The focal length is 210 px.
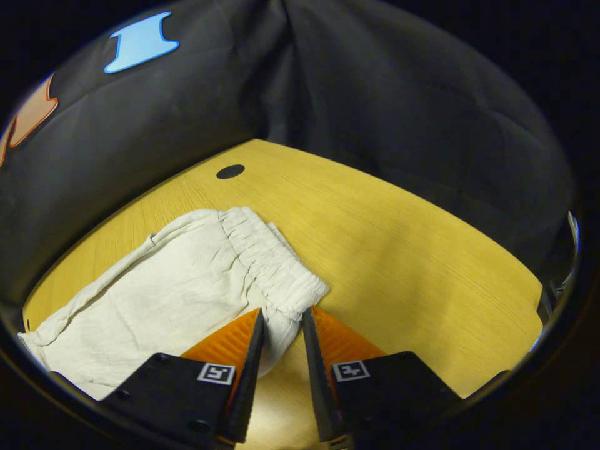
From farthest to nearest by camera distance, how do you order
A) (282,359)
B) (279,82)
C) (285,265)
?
(279,82) > (285,265) > (282,359)

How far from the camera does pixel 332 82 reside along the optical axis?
44.7cm

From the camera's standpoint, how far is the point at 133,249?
0.729 feet

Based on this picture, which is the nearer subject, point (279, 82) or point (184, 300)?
point (184, 300)

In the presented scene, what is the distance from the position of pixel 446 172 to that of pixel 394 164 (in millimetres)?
153

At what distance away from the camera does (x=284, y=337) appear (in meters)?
0.124

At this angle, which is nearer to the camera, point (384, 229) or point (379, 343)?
point (379, 343)

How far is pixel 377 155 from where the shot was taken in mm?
510

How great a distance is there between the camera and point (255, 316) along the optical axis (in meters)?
0.123

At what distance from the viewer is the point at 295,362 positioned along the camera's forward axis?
115mm

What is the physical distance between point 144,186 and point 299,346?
18.26 inches

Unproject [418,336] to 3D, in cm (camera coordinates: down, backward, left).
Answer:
(10.3, -12.0, -10.3)

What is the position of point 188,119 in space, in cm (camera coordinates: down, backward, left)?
(-26.9, -32.9, 23.7)

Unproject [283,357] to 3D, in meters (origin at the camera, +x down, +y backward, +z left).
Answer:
(0.113, -0.118, 0.010)

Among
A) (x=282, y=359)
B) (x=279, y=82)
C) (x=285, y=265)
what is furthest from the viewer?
(x=279, y=82)

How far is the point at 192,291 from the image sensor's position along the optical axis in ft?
0.504

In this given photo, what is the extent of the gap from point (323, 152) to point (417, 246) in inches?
20.72

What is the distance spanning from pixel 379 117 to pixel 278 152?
1.002 feet

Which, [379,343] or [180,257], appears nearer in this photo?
[379,343]

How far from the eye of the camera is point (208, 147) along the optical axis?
42.0 centimetres

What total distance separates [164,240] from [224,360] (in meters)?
0.180

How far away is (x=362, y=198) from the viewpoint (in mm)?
265

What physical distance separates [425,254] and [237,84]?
0.548 m
